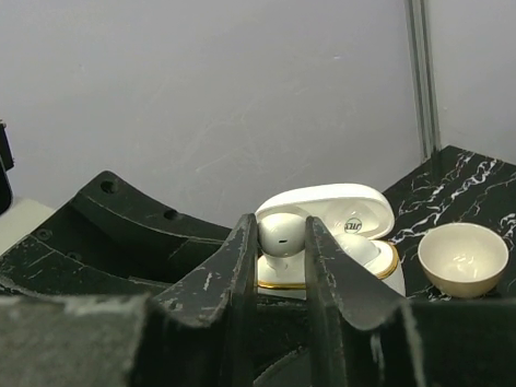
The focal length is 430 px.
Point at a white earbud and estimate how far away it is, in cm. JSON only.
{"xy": [360, 247], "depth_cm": 14.8}
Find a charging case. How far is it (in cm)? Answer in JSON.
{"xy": [350, 209], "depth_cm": 15.0}
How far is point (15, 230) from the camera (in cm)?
18.3
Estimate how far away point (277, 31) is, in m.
0.648
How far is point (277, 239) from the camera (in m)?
0.141
